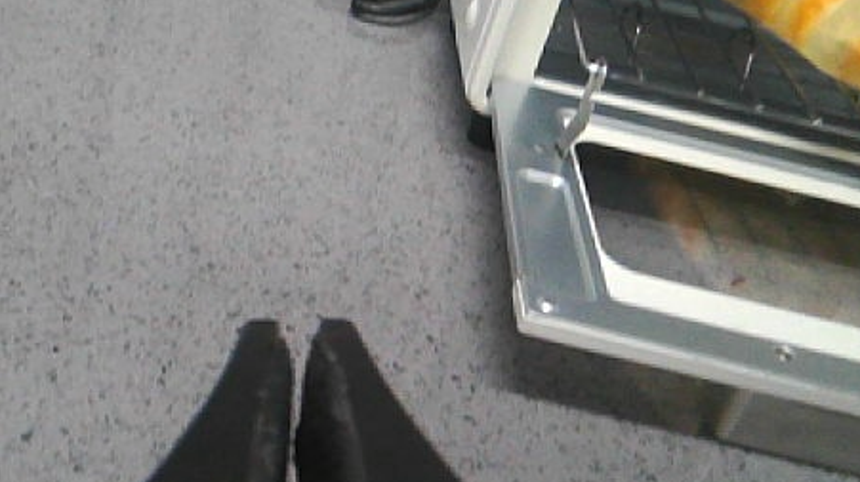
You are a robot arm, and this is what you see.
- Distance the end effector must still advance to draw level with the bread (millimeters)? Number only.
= 284
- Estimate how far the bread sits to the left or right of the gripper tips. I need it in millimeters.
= right by 226
